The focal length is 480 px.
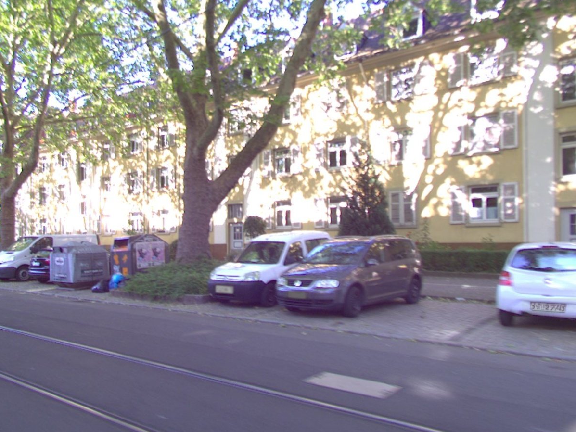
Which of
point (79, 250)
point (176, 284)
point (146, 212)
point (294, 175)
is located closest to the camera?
point (176, 284)

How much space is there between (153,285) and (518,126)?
16.0 m

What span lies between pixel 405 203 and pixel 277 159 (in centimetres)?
815

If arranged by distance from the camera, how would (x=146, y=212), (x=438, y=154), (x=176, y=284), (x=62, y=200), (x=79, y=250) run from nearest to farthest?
(x=176, y=284) → (x=79, y=250) → (x=438, y=154) → (x=146, y=212) → (x=62, y=200)

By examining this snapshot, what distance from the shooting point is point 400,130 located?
25202 mm

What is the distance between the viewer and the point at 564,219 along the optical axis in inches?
774

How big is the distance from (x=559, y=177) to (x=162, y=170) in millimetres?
23885

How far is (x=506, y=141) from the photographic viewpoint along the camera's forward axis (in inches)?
819

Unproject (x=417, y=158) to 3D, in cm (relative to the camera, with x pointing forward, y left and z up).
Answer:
(2286, -587, 253)

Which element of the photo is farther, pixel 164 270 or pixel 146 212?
pixel 146 212

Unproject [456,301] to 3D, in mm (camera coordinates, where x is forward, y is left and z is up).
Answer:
(11907, -4002, -1996)

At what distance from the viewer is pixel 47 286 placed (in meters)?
16.9

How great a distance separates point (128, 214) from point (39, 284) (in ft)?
58.9

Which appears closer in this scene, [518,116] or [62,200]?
[518,116]

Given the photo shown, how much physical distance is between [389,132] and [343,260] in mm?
14669

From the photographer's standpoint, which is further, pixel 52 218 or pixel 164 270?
pixel 52 218

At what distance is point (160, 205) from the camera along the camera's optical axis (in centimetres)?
3311

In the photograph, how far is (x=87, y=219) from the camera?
38.1 meters

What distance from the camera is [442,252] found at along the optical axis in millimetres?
18399

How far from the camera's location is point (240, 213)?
2900cm

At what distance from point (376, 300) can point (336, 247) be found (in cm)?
190

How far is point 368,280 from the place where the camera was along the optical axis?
10267 millimetres

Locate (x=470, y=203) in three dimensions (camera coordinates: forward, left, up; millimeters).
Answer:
(21613, -7747, 514)
